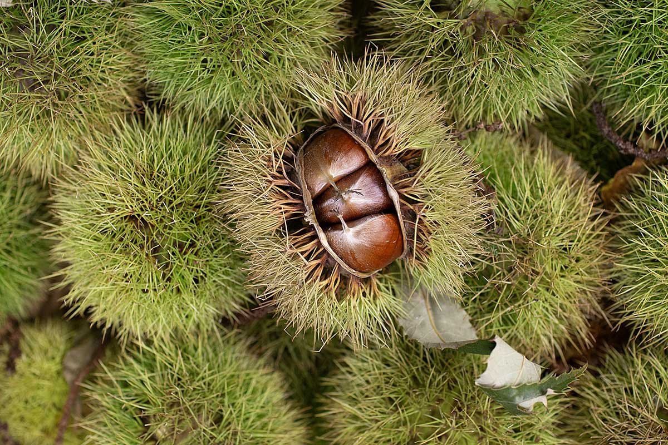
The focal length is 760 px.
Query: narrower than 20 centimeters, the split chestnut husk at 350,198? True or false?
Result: true
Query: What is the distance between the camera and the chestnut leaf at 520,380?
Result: 25.8 centimeters
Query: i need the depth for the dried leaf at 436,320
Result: 27.4 centimeters
